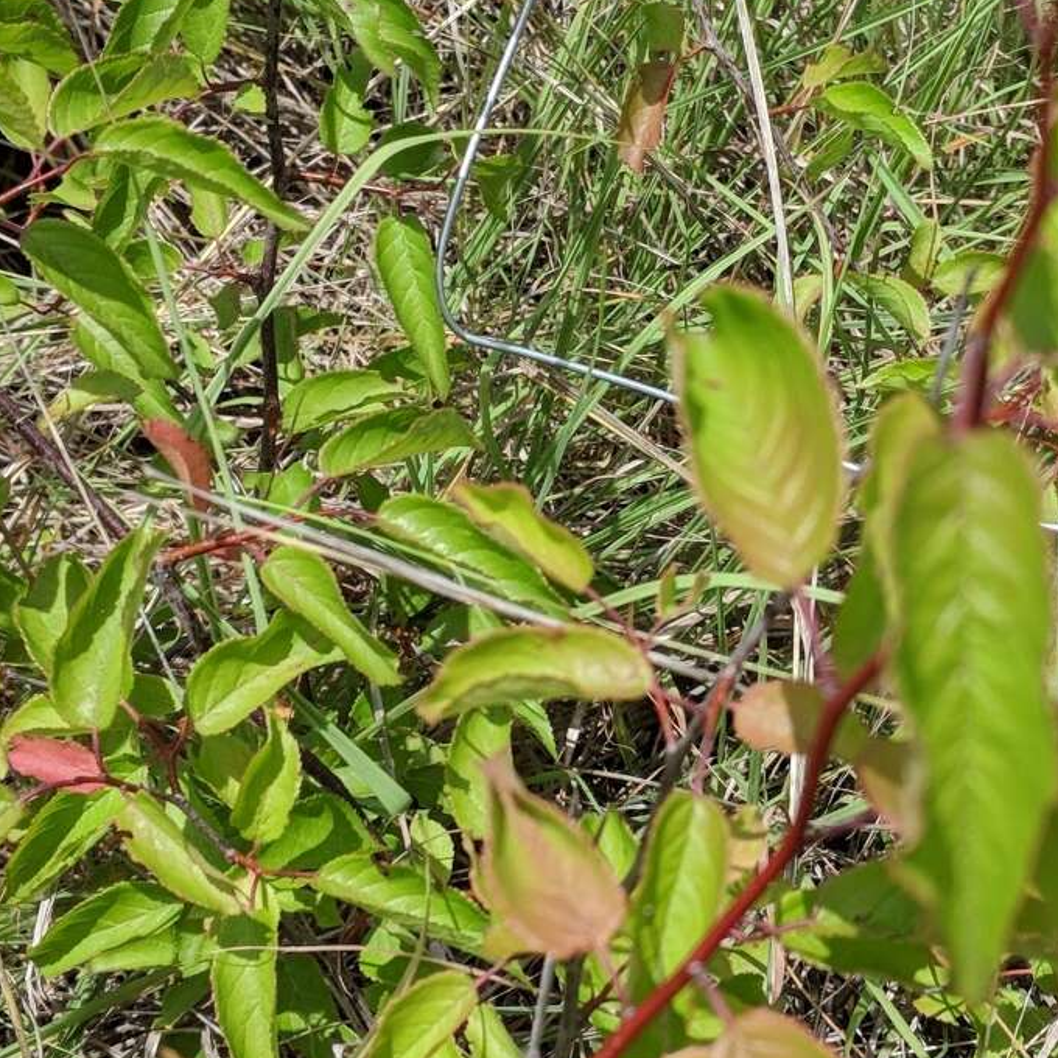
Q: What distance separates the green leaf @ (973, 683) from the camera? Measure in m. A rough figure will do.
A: 0.34 m
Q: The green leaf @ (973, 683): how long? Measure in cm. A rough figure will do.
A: 7 cm
